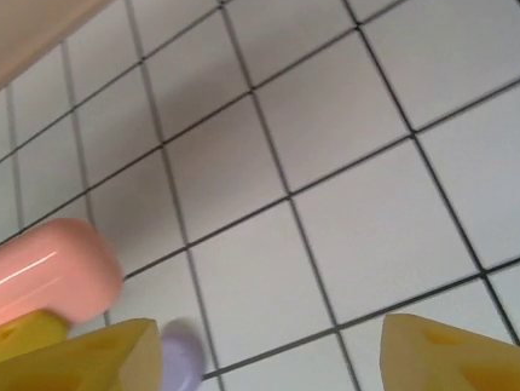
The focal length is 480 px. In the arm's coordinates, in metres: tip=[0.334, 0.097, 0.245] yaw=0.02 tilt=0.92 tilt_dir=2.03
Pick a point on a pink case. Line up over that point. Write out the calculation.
Pink case: pixel (30, 275)
Spot straight below the gripper: (461, 333)
Gap right in the image ≈ -0.108 m
Gap up in the image ≈ 0.022 m
Image right, in the arm's axes = (cos(yaw), sin(yaw)) = (cos(0.02), sin(0.02)) = (1.000, 0.020)
Image up, in the arm's axes = (-sin(yaw), cos(yaw)) = (-0.020, 1.000)
Move = gap right × image right + gap up × image up = -0.108 × (1.000, 0.020) + 0.022 × (-0.020, 1.000) = (-0.108, 0.020) m
New position = tip + move = (0.334, 0.097) + (-0.108, 0.020) = (0.226, 0.117) m
Length of the move = √((-0.108)² + 0.020²) = 0.110 m
Lined up already (within 0.02 m)? 0.110 ≥ 0.02, so no
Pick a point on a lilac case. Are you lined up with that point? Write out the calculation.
Lilac case: pixel (175, 366)
Spot straight below the gripper: (461, 333)
Gap right in the image ≈ -0.208 m
Gap up in the image ≈ -0.020 m
Image right, in the arm's axes = (cos(yaw), sin(yaw)) = (cos(0.02), sin(0.02)) = (1.000, 0.020)
Image up, in the arm's axes = (-sin(yaw), cos(yaw)) = (-0.020, 1.000)
Move = gap right × image right + gap up × image up = -0.208 × (1.000, 0.020) + (-0.020) × (-0.020, 1.000) = (-0.208, -0.024) m
New position = tip + move = (0.334, 0.097) + (-0.208, -0.024) = (0.126, 0.073) m
Length of the move = √((-0.208)² + (-0.024)²) = 0.209 m
Lined up (within 0.02 m)? 0.209 ≥ 0.02, so no
